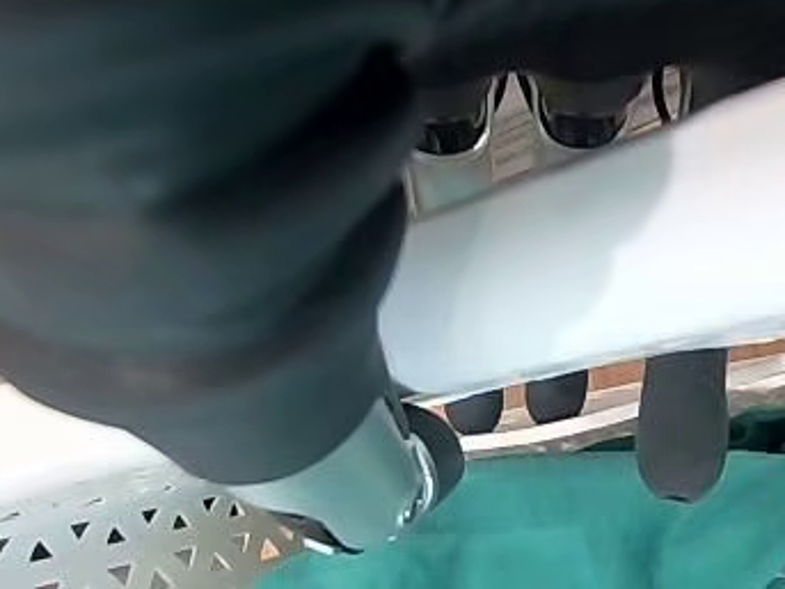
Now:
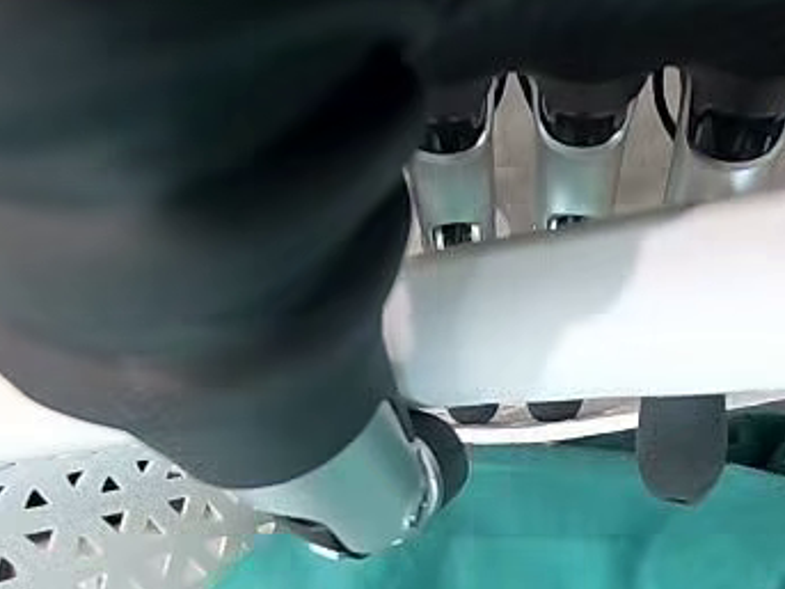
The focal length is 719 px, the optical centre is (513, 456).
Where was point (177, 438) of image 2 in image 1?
on the gripper
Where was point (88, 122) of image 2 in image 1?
on the gripper
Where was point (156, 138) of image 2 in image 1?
on the gripper
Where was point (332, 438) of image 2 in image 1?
on the gripper
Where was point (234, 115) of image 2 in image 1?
on the gripper
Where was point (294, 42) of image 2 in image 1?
on the gripper
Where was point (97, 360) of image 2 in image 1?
on the gripper
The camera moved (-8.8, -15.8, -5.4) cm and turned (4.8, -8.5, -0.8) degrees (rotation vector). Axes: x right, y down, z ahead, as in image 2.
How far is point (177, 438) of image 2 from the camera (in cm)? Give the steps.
Match in image 1: it moves with the camera, so can't triangulate
Estimated depth ≈ 6.5 cm
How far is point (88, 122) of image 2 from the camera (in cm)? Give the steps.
Match in image 1: it moves with the camera, so can't triangulate
Estimated depth ≈ 3.8 cm
